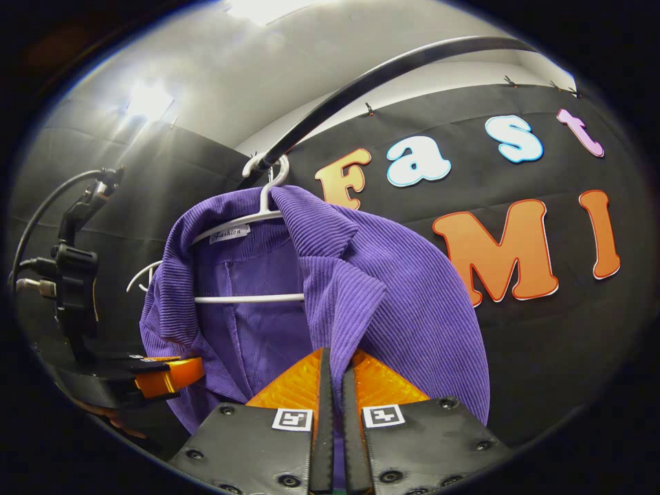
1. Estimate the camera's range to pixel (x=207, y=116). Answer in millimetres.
approx. 1690 mm
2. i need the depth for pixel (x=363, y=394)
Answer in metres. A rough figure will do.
approx. 0.08 m
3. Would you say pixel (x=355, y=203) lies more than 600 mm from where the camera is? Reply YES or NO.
YES
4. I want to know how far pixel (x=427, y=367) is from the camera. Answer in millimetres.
approx. 117 mm
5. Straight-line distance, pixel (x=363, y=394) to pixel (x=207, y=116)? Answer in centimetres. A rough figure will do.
approx. 270 cm
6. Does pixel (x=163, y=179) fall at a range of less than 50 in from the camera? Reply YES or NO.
YES
